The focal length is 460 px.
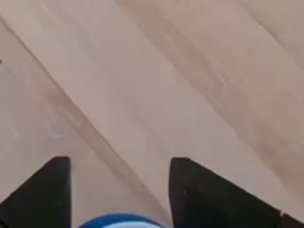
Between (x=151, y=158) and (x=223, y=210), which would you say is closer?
(x=223, y=210)

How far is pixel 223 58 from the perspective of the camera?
21.2 cm

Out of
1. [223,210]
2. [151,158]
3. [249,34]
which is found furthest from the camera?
[249,34]

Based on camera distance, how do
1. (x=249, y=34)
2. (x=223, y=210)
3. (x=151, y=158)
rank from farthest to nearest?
(x=249, y=34), (x=151, y=158), (x=223, y=210)

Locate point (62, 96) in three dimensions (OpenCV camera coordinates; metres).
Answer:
(-0.038, -0.007, 0.189)

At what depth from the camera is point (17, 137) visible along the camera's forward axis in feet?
0.59

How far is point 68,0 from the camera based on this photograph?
204 millimetres

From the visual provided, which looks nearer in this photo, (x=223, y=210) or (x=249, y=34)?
(x=223, y=210)

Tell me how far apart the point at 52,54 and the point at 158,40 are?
4.8cm

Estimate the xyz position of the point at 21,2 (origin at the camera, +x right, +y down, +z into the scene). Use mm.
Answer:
(-59, -51, 198)

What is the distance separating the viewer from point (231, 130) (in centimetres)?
20.2

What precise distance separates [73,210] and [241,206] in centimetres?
10.8

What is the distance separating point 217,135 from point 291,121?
0.04 metres

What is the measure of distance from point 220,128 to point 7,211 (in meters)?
0.14

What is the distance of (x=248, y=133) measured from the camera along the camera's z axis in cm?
20.3

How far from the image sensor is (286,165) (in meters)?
0.20

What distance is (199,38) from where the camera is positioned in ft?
0.70

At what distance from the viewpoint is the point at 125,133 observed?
191 mm

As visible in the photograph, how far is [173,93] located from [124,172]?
41mm

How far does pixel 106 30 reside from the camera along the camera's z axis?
20.3 centimetres

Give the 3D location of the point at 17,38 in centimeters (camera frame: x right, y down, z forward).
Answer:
(-5.9, -3.3, 19.3)
